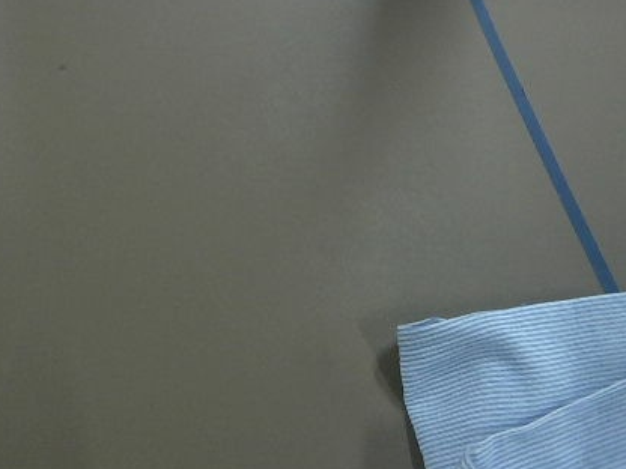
> Compare the depth of the surface at [605, 160] and the surface at [57, 385]; which is closer to the camera? Answer in JSON.
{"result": "surface at [57, 385]"}
> In terms of distance to the camera, which is greater: the surface at [577, 248] or the surface at [553, 408]? Answer in JSON.
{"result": "surface at [577, 248]"}
> Find how much deeper the surface at [608, 175] is than the surface at [148, 139] in this image. Use cm. Answer in JSON.
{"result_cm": 5.8}
> Are the camera and the surface at [161, 197] separated by more than 47 cm? Answer in JSON.
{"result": false}
